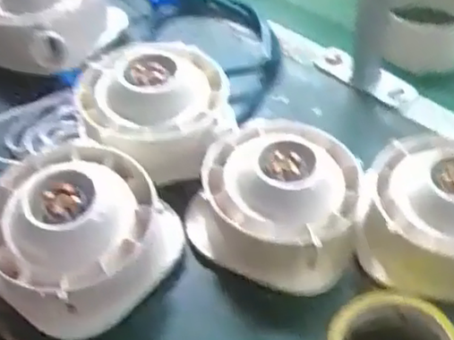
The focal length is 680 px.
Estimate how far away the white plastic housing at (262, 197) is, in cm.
58.0
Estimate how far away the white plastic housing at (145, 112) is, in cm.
62.0
